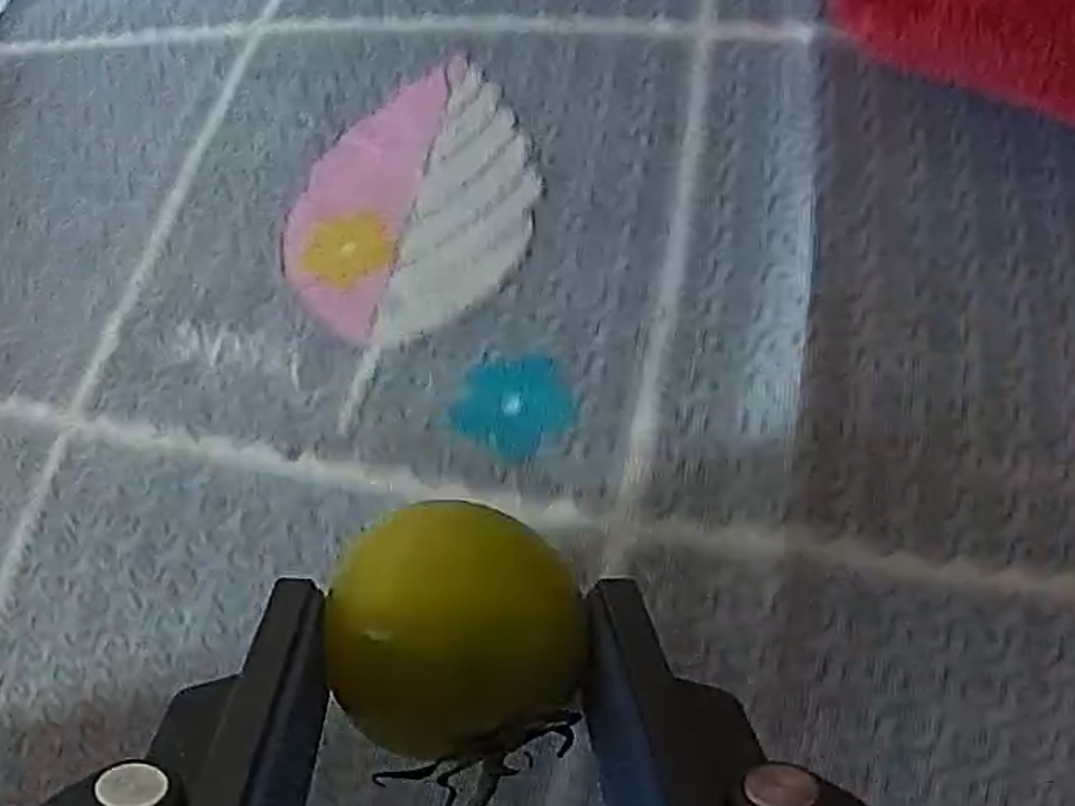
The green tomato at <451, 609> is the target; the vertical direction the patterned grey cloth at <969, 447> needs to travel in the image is down.
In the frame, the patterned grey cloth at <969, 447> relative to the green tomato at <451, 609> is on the right.
